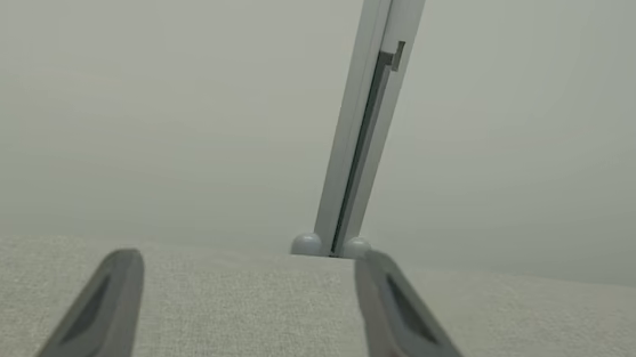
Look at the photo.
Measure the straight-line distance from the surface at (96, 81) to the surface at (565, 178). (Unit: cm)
60.4 cm
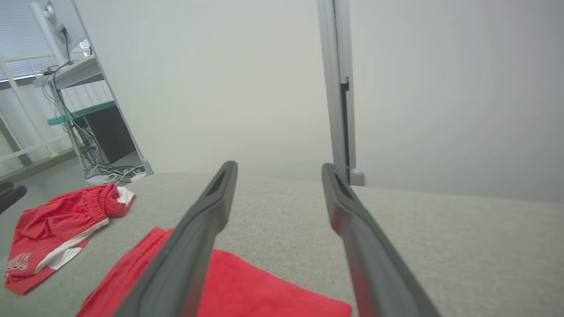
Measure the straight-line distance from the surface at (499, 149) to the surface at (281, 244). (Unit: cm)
52.3 cm
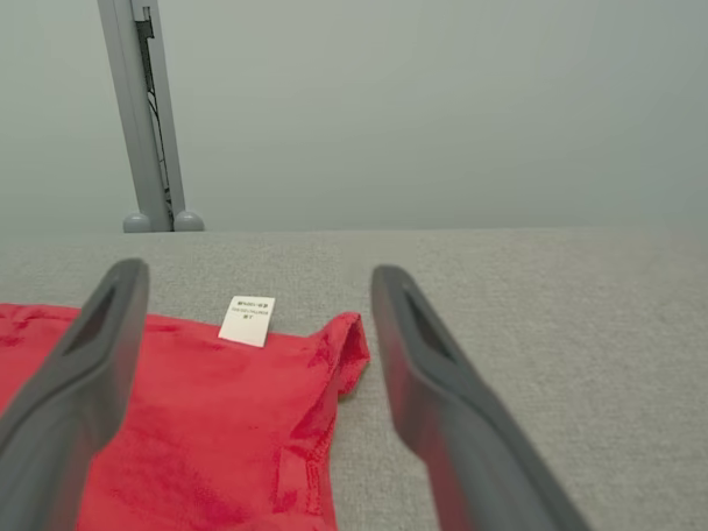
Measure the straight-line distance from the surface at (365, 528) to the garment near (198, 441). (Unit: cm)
7.6 cm
